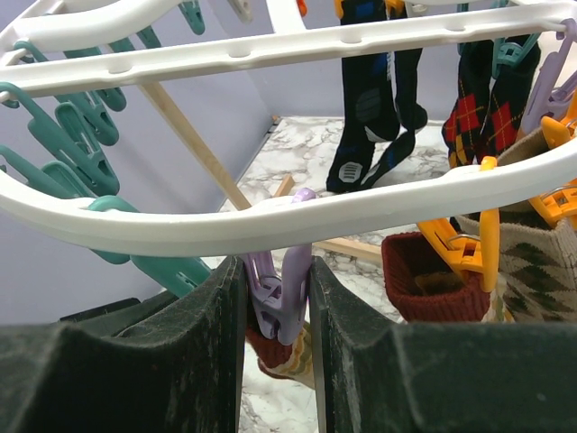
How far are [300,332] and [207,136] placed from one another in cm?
74.4

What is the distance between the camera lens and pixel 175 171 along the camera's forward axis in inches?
30.40

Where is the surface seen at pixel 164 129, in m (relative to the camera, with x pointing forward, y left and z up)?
(0.732, 0.264, 0.186)

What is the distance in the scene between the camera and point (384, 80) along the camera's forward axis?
0.52 m

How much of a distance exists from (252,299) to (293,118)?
0.84m

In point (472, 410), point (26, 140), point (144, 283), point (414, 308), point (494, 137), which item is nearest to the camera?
point (472, 410)

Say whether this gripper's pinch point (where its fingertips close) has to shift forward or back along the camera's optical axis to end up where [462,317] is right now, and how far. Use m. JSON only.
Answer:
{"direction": "forward", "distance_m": 0.034}

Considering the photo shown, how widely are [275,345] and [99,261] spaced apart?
24.97 inches

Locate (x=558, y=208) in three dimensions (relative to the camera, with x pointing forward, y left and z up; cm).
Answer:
(19.3, -14.8, 0.6)

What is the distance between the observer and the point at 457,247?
163mm

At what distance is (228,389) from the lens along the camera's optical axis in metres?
0.09

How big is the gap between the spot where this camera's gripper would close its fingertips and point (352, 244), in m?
0.46

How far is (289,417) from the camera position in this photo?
20.03 inches

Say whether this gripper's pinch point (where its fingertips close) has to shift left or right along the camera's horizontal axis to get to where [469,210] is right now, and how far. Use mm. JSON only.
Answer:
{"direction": "right", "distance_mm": 70}

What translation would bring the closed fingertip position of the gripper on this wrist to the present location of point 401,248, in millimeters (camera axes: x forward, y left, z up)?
(56, -70, 2)

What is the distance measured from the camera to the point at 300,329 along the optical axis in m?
0.15

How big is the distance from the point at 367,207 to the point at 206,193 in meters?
0.78

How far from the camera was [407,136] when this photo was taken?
1.799ft

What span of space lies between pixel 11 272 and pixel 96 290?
14.9cm

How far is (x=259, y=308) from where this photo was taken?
14.2 centimetres

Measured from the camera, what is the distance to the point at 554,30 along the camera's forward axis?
21.2 centimetres

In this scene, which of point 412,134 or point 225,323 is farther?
point 412,134

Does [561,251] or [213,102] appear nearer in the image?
[561,251]

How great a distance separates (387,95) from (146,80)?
16.93 inches

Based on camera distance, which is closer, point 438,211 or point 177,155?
point 438,211

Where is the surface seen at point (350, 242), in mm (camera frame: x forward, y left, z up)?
(598, -100, -39)

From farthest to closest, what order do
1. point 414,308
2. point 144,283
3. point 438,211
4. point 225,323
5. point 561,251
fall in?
point 144,283 > point 561,251 > point 414,308 > point 438,211 > point 225,323
